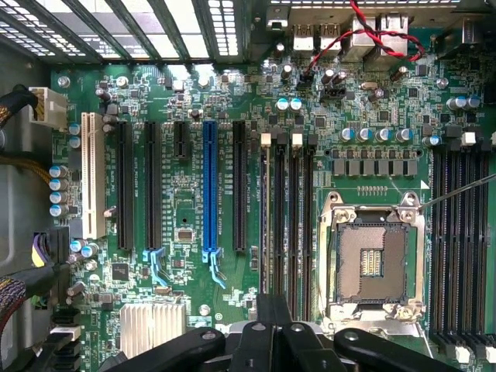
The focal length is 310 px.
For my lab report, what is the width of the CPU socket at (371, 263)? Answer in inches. 3.1 inches or so.
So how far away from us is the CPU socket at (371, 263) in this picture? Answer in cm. The camera is 22.1 centimetres from the CPU socket at (371, 263).
